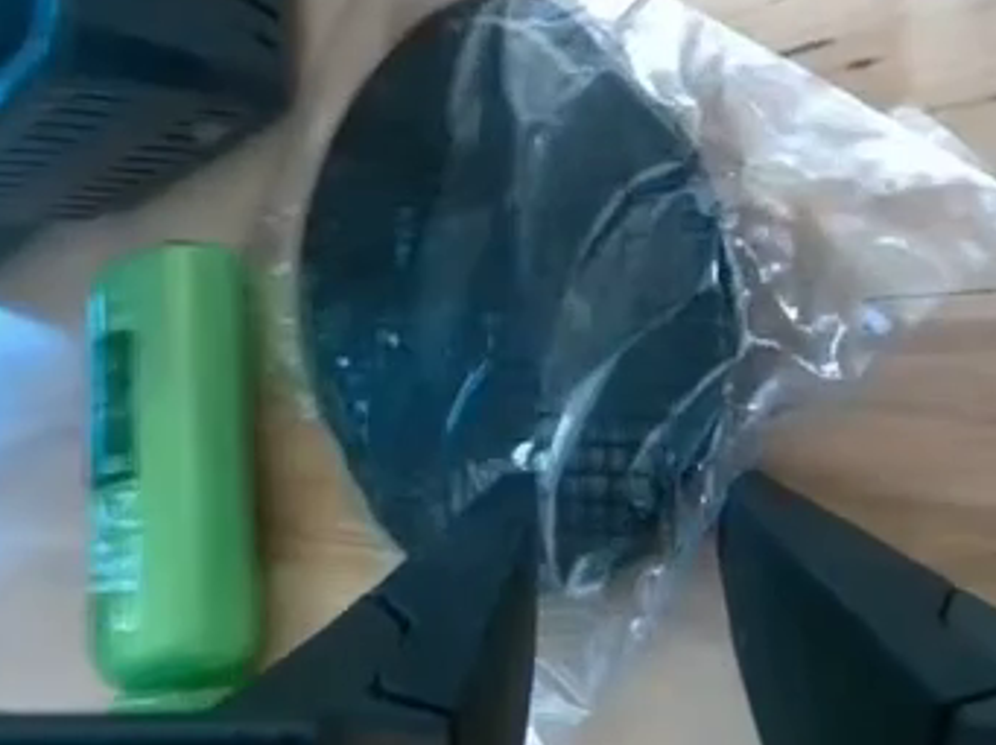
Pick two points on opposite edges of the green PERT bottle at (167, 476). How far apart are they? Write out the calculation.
Actual size ≈ 3.0 cm
Opposite edges: (93, 477), (253, 475)
Apparent size = √((253 - 93)² + (477 - 475)²) = 160 px
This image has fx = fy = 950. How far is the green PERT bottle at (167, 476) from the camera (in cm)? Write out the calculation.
Depth = focal length · actual size / apparent size = 950 · 3.0 / 160 = 17.8 cm
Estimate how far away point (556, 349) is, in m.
0.124
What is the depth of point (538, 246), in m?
0.128
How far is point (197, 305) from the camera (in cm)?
18.3
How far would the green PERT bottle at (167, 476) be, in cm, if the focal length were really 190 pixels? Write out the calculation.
Depth = focal length · actual size / apparent size = 190 · 3.0 / 160 = 3.6 cm
